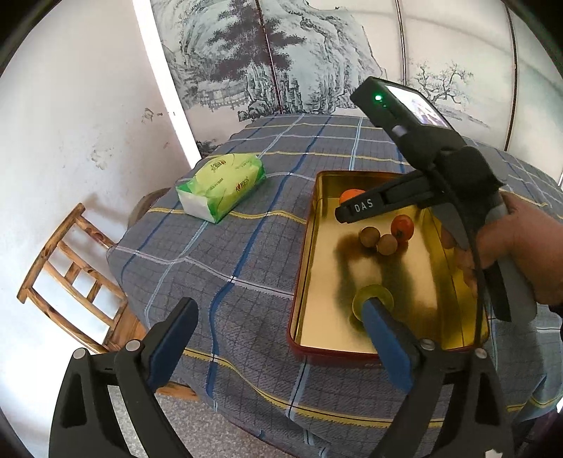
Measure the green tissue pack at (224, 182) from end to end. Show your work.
Actual size: about 15.9 cm
Opposite edges: (184, 212), (259, 158)
Size in the image = sqrt((259 - 184)^2 + (212 - 158)^2) = 92 px
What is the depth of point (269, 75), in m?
0.670
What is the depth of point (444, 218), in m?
0.126
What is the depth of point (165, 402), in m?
0.612
